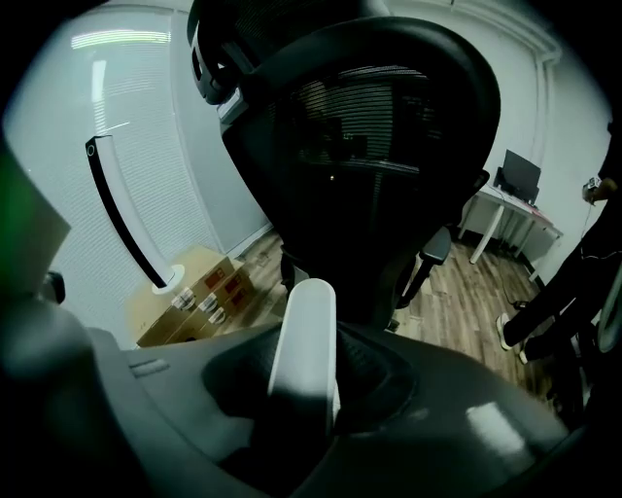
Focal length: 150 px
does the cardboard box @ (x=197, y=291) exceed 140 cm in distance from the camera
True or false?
False.
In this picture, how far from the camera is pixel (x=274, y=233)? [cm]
173.6 cm.
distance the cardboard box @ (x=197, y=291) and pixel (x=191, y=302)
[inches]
2.9 in.
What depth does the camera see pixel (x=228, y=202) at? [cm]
123.6 cm.
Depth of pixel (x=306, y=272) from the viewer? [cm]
36.5 cm.
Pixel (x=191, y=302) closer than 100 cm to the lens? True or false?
True.
